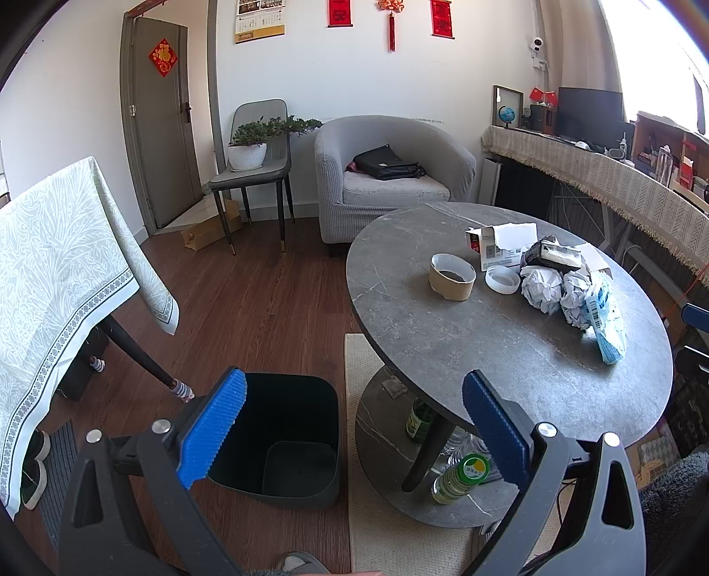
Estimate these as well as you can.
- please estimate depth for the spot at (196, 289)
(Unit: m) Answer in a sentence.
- The estimated depth of the spot at (196, 289) from the camera is 1.159 m.
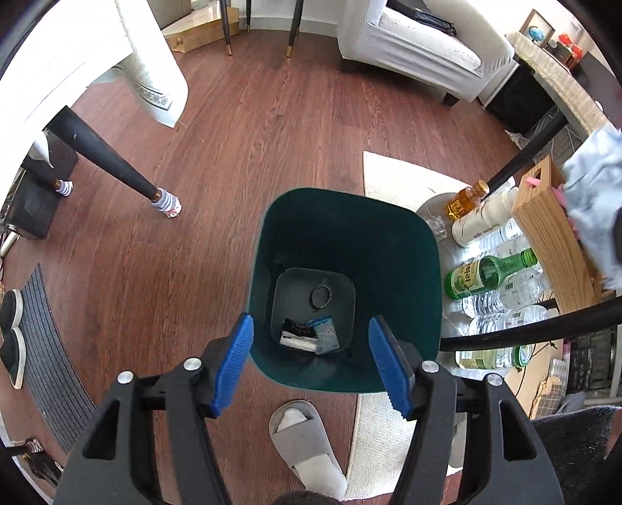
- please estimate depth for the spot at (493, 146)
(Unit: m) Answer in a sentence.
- The estimated depth of the spot at (493, 146) from the camera is 0.876 m.
